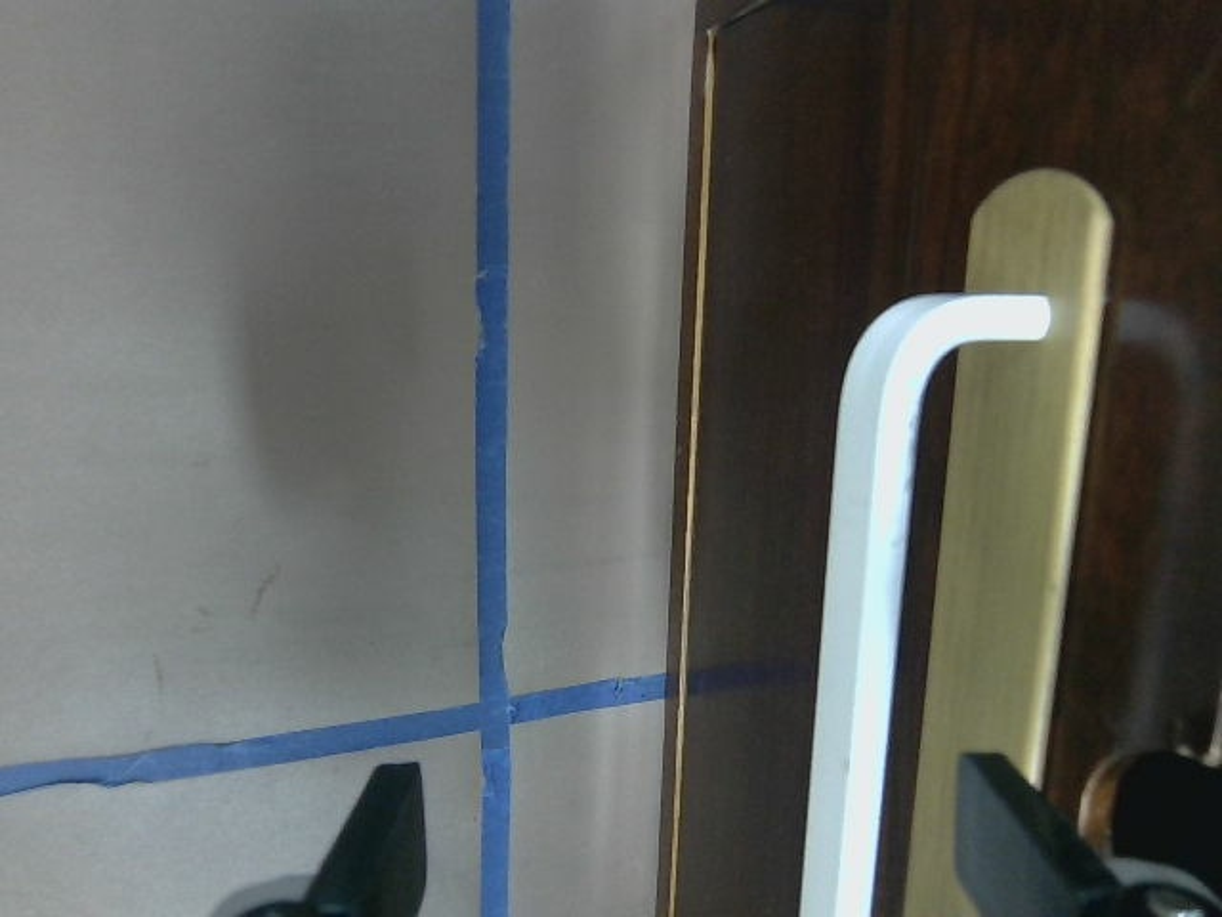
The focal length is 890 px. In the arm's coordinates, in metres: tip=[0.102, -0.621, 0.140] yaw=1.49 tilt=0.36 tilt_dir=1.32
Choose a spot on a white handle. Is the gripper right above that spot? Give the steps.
White handle: at (860, 631)
Where the gripper would land: (504, 567)
Offset right in the picture ≈ 0.026 m
Offset up in the picture ≈ 0.030 m, after correcting for the viewing angle (in raw pixels, the point is below the landing spot)
Picture right, in the arm's axes = (cos(yaw), sin(yaw)) = (cos(1.49), sin(1.49)) = (0.081, 0.997)
Picture up, in the arm's axes = (-sin(yaw), cos(yaw)) = (-0.997, 0.081)
Move = offset right × picture right + offset up × picture up = 0.026 × (0.081, 0.997) + 0.030 × (-0.997, 0.081) = (-0.028, 0.028) m
Goal = tip + move = (0.102, -0.621) + (-0.028, 0.028) = (0.074, -0.593) m
Length of the move = √((-0.028)² + 0.028²) = 0.040 m
Lined up (within 0.02 m)? 0.040 ≥ 0.02, so no
